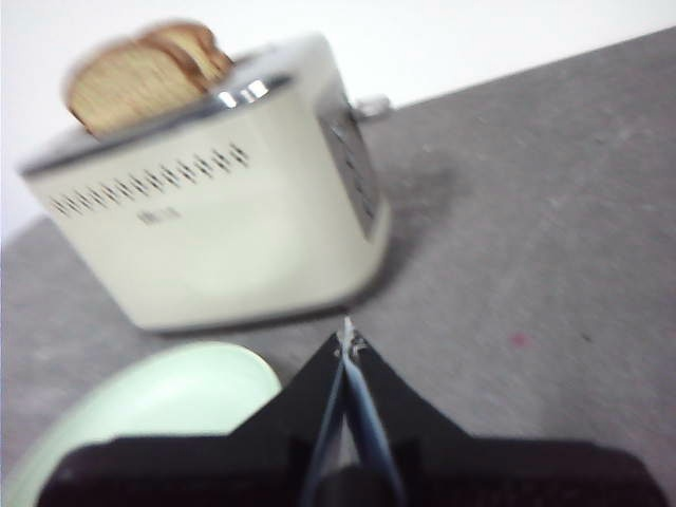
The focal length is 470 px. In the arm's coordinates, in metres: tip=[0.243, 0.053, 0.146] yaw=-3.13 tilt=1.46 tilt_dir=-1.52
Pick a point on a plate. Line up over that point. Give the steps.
Plate: at (148, 412)
Where the gripper would land: below the picture
Gap right in the picture ≈ -0.194 m
Gap up in the picture ≈ 0.150 m
Picture right, in the arm's axes = (cos(yaw), sin(yaw)) = (cos(-3.13), sin(-3.13)) = (-1.000, -0.012)
Picture up, in the arm's axes = (-sin(yaw), cos(yaw)) = (0.012, -1.000)
Move = gap right × picture right + gap up × picture up = -0.194 × (-1.000, -0.012) + 0.150 × (0.012, -1.000) = (0.196, -0.148) m
Goal = tip + move = (0.243, 0.053) + (0.196, -0.148) = (0.439, -0.095) m
Length of the move = √(0.196² + (-0.148)²) = 0.246 m
Already lined up (within 0.02 m)? 0.246 ≥ 0.02, so no
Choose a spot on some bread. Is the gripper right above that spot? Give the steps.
Bread: at (127, 85)
Where the gripper would land: below the picture
Gap right in the picture ≈ -0.132 m
Gap up in the picture ≈ 0.235 m
Picture right, in the arm's axes = (cos(yaw), sin(yaw)) = (cos(-3.13), sin(-3.13)) = (-1.000, -0.012)
Picture up, in the arm's axes = (-sin(yaw), cos(yaw)) = (0.012, -1.000)
Move = gap right × picture right + gap up × picture up = -0.132 × (-1.000, -0.012) + 0.235 × (0.012, -1.000) = (0.135, -0.233) m
Goal = tip + move = (0.243, 0.053) + (0.135, -0.233) = (0.378, -0.180) m
Length of the move = √(0.135² + (-0.233)²) = 0.269 m
Lined up (within 0.02 m)? 0.269 ≥ 0.02, so no
